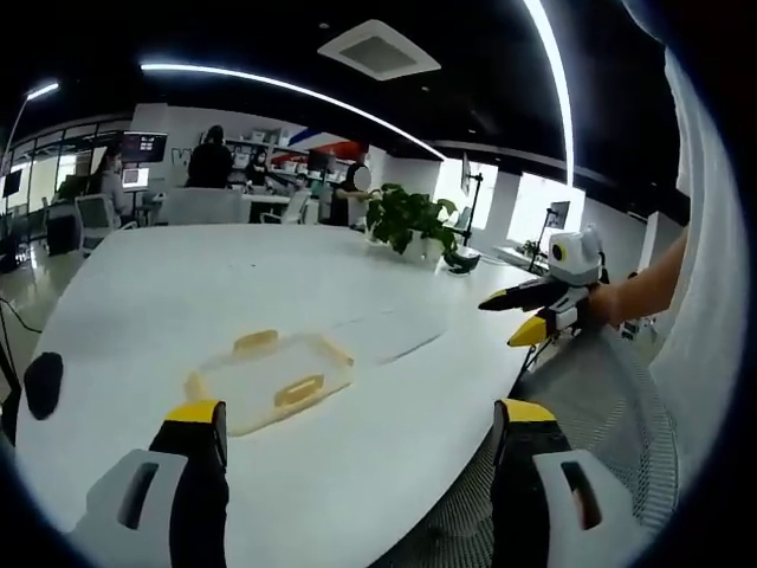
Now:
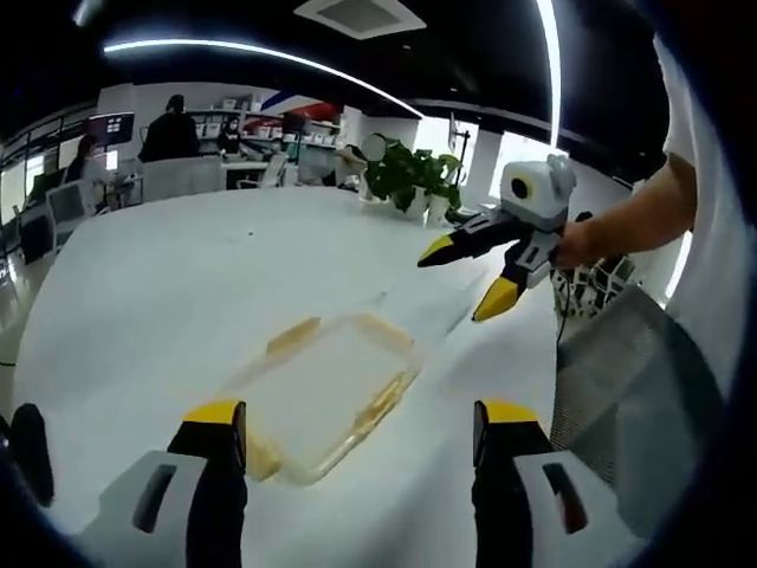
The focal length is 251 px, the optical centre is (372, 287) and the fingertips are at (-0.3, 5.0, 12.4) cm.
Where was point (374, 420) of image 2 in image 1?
[291, 406]
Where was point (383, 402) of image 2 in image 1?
[300, 393]
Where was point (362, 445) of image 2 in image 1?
[280, 423]
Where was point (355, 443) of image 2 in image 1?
[275, 420]
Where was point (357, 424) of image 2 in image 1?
[277, 404]
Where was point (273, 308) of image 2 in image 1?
[252, 323]
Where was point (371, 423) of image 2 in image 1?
[289, 407]
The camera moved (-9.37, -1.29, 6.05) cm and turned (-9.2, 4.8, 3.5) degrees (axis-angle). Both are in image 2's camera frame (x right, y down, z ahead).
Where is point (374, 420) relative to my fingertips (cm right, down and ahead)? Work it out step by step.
Same point in image 1: (291, 406)
Lens distortion: too large to triangulate
Depth by eye ≈ 16.9 cm
Right of the camera ≈ 0.2 cm
Down from the camera ≈ 10.0 cm
From the fingertips = (right, down, depth) − fingertips = (0.2, 10.0, 16.9) − (-0.3, 5.0, 12.4) = (0.5, 5.0, 4.5) cm
Between the fingers? no
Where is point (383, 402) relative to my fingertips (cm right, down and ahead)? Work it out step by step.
Same point in image 1: (300, 393)
Lens distortion: too large to triangulate
Depth by eye ≈ 17.2 cm
Right of the camera ≈ 0.9 cm
Down from the camera ≈ 8.6 cm
From the fingertips = (right, down, depth) − fingertips = (0.9, 8.6, 17.2) − (-0.3, 5.0, 12.4) = (1.2, 3.6, 4.8) cm
Between the fingers? no
